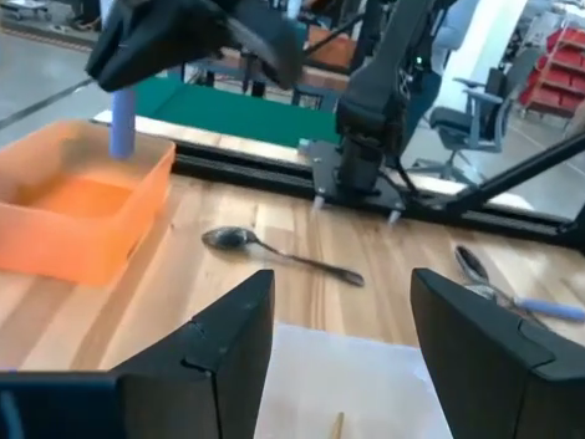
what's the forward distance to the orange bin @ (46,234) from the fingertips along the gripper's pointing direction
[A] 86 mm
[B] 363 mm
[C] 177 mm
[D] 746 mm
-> [C]
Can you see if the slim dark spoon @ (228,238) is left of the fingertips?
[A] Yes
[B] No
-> [A]
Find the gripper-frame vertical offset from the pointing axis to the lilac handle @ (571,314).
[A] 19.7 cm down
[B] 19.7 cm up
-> [A]
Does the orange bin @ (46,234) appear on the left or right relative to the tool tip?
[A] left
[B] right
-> [A]
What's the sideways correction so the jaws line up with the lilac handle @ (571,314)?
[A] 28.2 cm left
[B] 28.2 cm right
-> [B]
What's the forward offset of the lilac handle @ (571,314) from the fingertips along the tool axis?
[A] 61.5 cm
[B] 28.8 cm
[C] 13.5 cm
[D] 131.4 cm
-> [B]
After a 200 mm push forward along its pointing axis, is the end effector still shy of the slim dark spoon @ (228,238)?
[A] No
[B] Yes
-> [B]
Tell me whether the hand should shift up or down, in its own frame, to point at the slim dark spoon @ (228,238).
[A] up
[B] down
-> [B]
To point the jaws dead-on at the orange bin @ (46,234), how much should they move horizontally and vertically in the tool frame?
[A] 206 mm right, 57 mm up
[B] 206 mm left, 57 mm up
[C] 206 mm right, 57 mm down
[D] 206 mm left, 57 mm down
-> [D]
